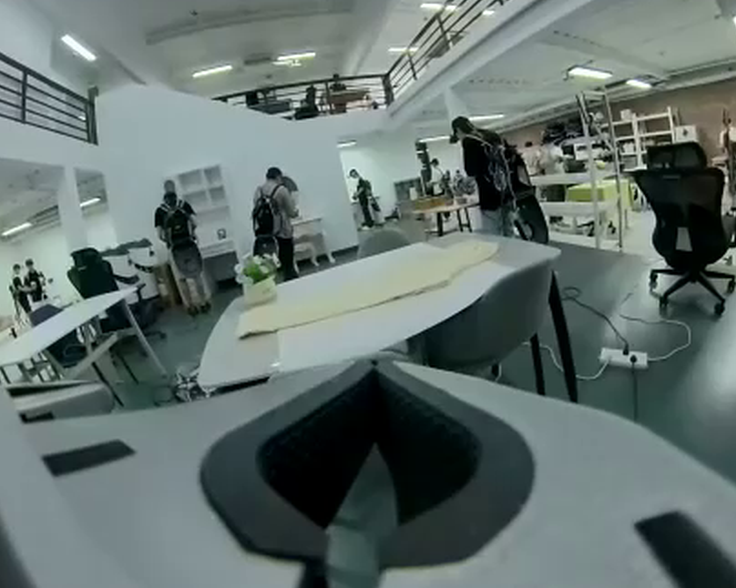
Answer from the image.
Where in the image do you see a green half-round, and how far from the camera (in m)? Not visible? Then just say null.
null
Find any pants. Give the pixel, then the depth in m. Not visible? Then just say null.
(372, 275), 1.06 metres
